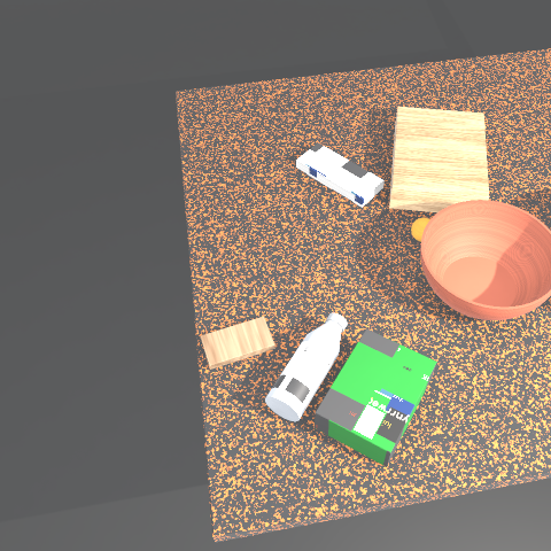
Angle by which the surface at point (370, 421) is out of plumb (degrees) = 90
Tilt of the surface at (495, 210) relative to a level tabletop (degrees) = 81
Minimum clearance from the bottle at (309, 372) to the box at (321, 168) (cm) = 25.0
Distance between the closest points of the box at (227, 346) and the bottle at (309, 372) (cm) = 4.0
